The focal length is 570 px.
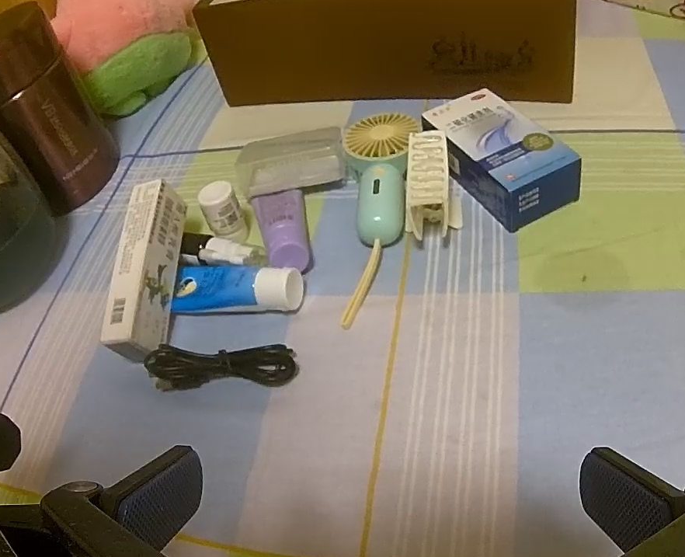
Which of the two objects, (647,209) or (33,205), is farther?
(33,205)

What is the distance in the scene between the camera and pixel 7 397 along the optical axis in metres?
0.39

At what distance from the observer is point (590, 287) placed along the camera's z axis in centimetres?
34.4

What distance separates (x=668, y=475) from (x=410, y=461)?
0.457ft

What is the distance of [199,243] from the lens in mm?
419

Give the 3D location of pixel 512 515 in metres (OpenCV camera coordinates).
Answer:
(0.084, 0.118, 0.265)

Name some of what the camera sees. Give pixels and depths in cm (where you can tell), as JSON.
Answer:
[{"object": "black cable", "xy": [222, 370]}, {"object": "open brown box", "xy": [393, 52], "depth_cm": 47.9}, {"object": "mint hand fan", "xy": [377, 200], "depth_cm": 39.6}, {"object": "blue medicine box", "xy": [505, 165], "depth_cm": 37.8}, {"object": "blue tube", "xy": [238, 289], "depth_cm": 37.8}, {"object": "long white box", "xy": [144, 262], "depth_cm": 37.2}]

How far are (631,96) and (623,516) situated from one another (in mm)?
469

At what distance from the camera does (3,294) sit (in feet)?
1.43

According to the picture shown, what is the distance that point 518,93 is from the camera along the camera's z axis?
0.48 meters

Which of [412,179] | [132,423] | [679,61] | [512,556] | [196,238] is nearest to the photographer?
[512,556]

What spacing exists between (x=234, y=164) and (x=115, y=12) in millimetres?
234

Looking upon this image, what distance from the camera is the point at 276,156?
456 millimetres

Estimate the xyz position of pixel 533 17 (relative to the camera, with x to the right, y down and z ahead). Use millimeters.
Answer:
(149, -212, 416)

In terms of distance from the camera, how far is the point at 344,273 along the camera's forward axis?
0.40 metres

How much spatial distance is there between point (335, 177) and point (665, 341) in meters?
0.27

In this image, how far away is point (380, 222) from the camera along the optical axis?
39.0cm

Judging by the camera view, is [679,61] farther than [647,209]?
Yes
